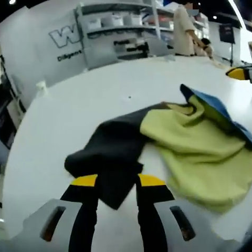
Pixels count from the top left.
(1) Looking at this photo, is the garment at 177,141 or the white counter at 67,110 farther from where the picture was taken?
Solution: The white counter.
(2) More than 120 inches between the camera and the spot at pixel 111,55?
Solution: No.
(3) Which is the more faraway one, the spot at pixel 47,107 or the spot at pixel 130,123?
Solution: The spot at pixel 47,107.
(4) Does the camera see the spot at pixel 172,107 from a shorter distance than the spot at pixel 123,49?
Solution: Yes.
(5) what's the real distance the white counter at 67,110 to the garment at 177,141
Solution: 14 inches.
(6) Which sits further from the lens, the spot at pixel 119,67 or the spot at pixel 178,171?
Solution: The spot at pixel 119,67.
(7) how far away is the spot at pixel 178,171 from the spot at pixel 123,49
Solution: 103 inches.
